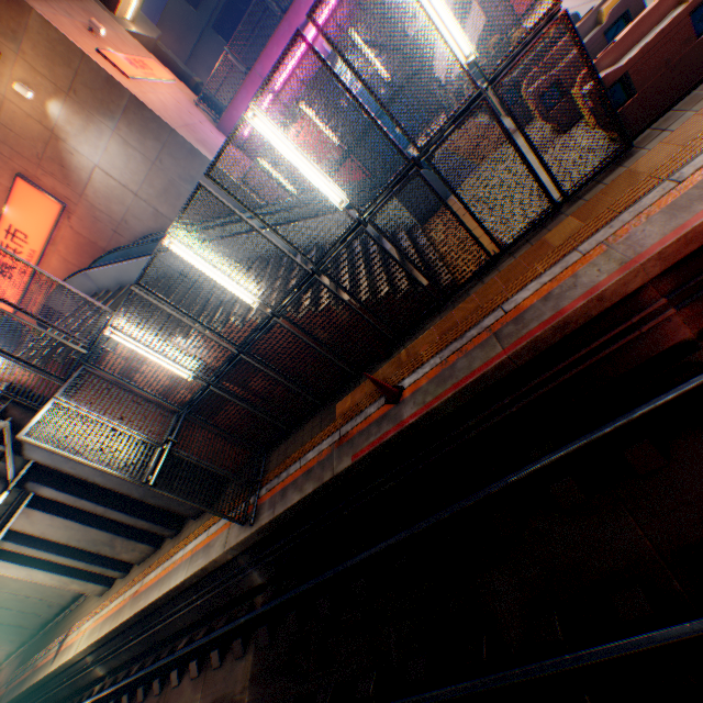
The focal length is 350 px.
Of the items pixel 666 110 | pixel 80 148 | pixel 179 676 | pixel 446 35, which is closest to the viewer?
pixel 446 35

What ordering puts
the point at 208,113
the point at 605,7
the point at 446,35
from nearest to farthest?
the point at 446,35, the point at 605,7, the point at 208,113

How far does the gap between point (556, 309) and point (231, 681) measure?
396 inches

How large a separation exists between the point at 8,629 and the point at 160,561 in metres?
15.3

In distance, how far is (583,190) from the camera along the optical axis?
20.2 ft

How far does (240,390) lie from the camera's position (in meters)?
8.81

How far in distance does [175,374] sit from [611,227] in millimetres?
9025

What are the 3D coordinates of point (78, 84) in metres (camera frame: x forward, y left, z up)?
(11.70, 9.08, 8.90)

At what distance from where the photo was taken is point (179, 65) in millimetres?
22141

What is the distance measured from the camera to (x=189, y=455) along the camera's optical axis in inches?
332

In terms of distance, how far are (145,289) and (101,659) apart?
1459cm

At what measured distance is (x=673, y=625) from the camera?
327 cm

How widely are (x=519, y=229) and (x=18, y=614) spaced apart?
26529mm

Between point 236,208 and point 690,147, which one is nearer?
point 690,147

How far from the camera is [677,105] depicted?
5.62 metres

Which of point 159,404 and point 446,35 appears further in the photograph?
point 159,404

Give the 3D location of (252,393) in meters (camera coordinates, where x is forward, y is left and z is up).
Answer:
(8.89, 2.51, -1.07)

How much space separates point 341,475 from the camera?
7.03m

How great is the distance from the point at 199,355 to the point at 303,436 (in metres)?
3.17

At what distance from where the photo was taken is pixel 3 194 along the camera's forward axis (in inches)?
534

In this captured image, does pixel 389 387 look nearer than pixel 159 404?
Yes

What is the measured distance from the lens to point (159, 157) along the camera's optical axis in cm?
1303

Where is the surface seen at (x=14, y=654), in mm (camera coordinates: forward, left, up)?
(19891, 19051, -17125)
